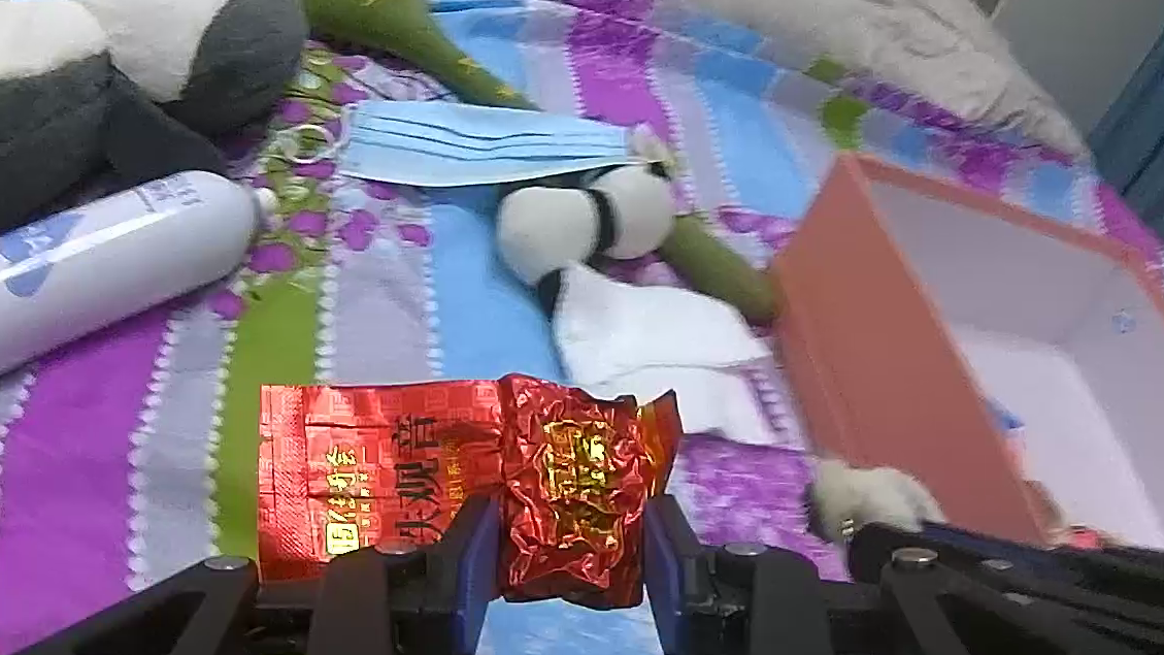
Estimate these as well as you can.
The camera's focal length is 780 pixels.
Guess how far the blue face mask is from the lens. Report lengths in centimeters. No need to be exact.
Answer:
48 centimeters
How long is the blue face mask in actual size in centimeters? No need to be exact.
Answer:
18 centimeters
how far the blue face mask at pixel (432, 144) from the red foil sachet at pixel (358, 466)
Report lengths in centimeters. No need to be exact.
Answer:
35 centimeters
